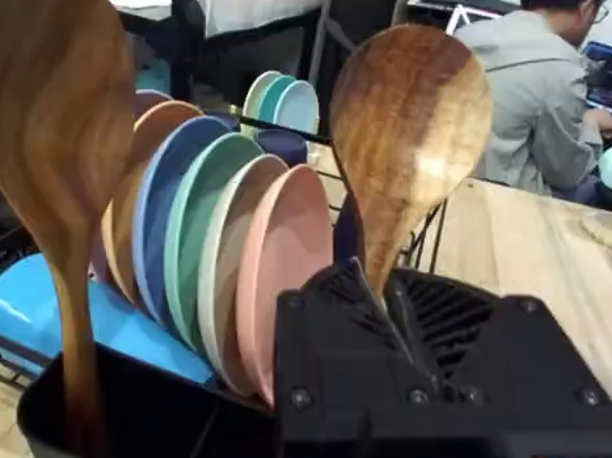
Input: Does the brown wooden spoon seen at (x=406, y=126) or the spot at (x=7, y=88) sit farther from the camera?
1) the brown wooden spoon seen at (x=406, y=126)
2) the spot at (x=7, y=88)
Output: 1
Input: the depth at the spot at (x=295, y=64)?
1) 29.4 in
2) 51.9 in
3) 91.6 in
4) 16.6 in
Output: 3
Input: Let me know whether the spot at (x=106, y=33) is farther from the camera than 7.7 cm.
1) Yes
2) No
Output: 1
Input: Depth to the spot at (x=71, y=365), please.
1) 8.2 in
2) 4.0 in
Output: 1
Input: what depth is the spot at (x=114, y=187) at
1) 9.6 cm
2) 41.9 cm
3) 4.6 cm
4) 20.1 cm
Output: 4
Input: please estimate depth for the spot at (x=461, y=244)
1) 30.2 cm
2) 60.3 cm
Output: 2
